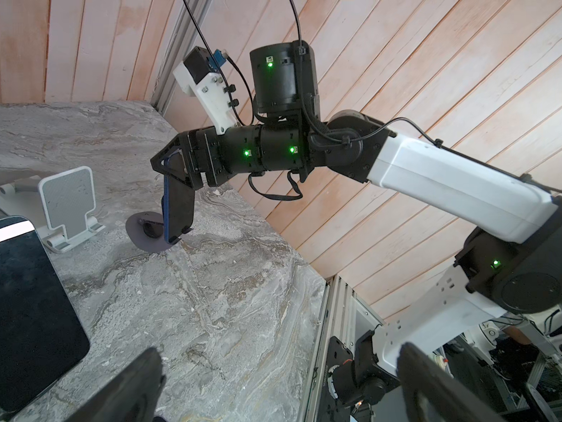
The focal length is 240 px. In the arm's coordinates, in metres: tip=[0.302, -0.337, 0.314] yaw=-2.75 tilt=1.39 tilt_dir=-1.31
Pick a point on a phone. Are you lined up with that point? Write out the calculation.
Phone: at (178, 207)
Going straight down, the gripper lands: below the picture
Gap right in the picture ≈ -0.053 m
Gap up in the picture ≈ 0.259 m
Picture right, in the arm's axes = (cos(yaw), sin(yaw)) = (cos(-2.75), sin(-2.75)) = (-0.924, -0.382)
Picture up, in the arm's axes = (-sin(yaw), cos(yaw)) = (0.382, -0.924)
Move = gap right × picture right + gap up × picture up = -0.053 × (-0.924, -0.382) + 0.259 × (0.382, -0.924) = (0.148, -0.219) m
Goal = tip + move = (0.302, -0.337) + (0.148, -0.219) = (0.450, -0.556) m
Distance to move = √(0.148² + (-0.219)²) = 0.264 m
Lined up (within 0.02 m)? 0.264 ≥ 0.02, so no
